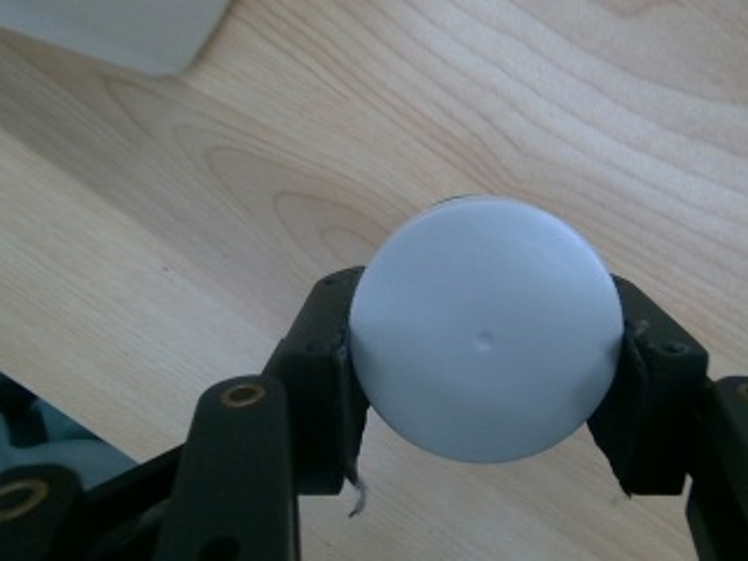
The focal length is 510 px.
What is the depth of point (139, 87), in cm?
18.2
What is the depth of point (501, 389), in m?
0.084
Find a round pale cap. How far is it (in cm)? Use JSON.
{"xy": [485, 326], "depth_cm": 8.2}
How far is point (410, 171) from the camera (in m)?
0.178
